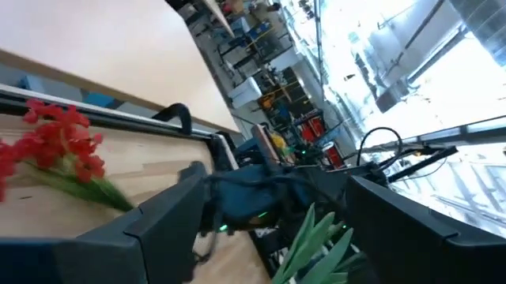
The approach depth from the fingertips to the red blossoms at 54,142 is about 0.201 metres.
Compared with the fingertips, the red blossoms at 54,142 sits off to the side by 0.261 metres to the left.
